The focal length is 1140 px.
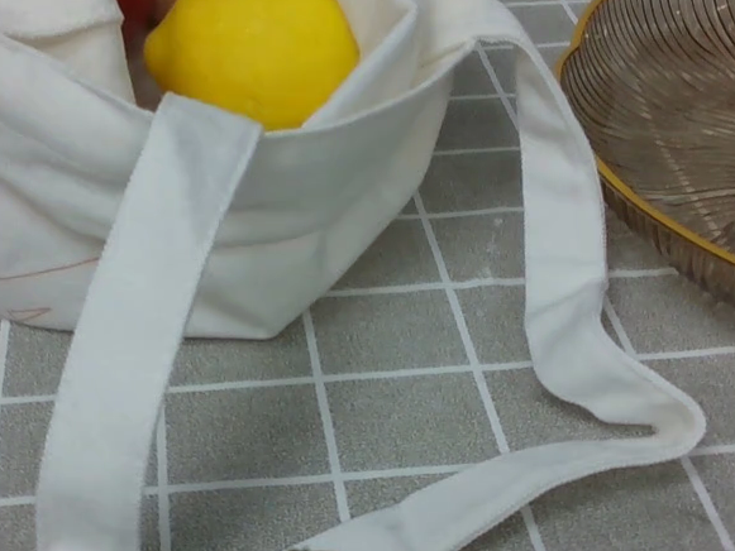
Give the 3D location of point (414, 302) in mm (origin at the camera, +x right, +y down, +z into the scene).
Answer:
(14, 9, 358)

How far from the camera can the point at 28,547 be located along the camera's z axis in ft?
0.92

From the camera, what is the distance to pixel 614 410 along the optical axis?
1.030 ft

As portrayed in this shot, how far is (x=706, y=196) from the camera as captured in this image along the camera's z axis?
1.309 ft

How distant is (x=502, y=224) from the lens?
15.50 inches

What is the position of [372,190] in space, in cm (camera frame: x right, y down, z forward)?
(0.1, -2.4, 32.2)

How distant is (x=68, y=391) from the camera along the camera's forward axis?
0.774 ft

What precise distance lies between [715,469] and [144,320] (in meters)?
0.16

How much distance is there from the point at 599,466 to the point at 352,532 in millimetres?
66

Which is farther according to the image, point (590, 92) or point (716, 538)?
point (590, 92)

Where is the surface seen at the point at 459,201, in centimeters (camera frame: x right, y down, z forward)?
(3.2, -2.5, 40.3)

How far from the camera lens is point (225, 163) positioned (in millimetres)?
252

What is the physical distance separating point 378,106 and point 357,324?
0.253ft

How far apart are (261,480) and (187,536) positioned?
2.6 cm

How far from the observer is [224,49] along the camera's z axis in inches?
14.40

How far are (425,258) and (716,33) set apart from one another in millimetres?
159

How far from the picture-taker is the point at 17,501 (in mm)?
291

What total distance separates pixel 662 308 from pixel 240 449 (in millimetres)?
140

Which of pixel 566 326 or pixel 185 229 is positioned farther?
pixel 566 326

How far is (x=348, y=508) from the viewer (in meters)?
0.29

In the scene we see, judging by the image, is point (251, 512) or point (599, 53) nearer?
point (251, 512)
